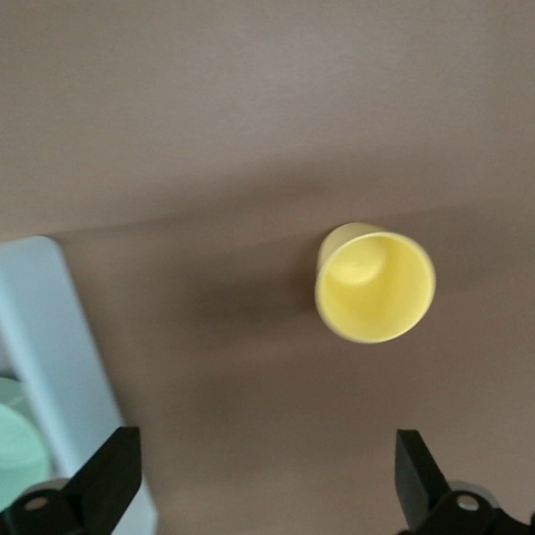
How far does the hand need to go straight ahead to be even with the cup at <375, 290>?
19.1 centimeters

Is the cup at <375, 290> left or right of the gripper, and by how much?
right by 7.3 centimeters

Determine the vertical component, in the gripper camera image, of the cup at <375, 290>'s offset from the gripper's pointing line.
up by 3.1 centimeters

